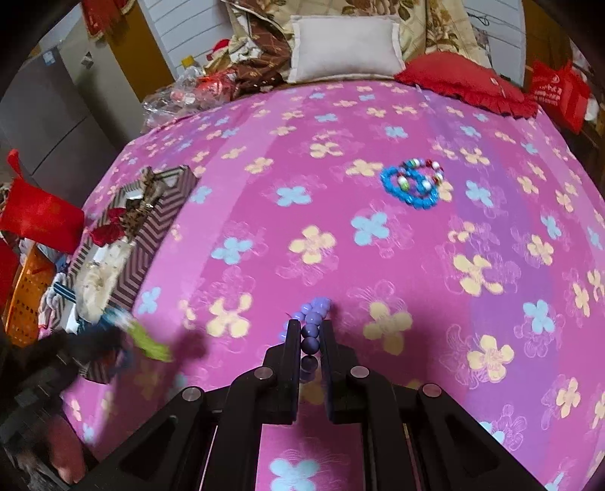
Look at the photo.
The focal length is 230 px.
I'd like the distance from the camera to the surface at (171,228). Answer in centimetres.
Estimated at 28.4 cm.
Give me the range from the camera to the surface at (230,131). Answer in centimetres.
Depth: 41.4 cm.
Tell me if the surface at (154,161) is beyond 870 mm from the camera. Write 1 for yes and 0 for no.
0
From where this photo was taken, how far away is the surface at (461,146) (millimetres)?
The camera is 251 mm from the surface at (461,146).
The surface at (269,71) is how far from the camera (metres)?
The surface at (269,71) sits about 0.601 m away.
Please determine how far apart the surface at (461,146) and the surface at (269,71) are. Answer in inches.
Straight line: 28.4 in.
